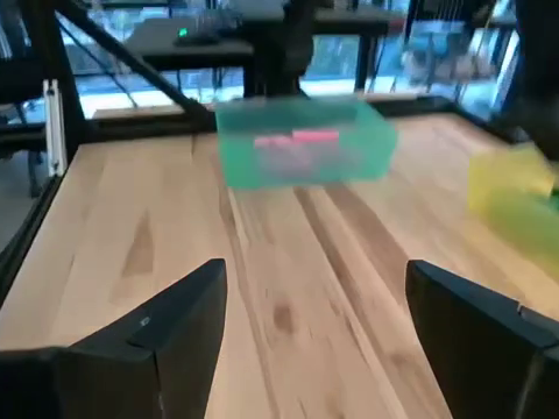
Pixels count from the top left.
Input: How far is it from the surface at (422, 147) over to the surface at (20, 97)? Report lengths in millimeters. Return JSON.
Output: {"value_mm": 2262}
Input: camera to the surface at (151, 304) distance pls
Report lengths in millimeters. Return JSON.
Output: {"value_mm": 76}
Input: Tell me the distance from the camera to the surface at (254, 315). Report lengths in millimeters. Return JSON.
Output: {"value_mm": 344}
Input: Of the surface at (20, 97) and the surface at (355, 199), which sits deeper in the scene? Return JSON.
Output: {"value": "surface at (20, 97)"}
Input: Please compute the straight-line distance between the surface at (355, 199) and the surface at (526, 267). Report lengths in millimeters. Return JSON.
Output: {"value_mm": 211}
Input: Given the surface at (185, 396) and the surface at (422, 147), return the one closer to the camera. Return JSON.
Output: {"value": "surface at (185, 396)"}
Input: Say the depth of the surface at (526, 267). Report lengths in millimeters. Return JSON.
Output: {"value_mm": 396}
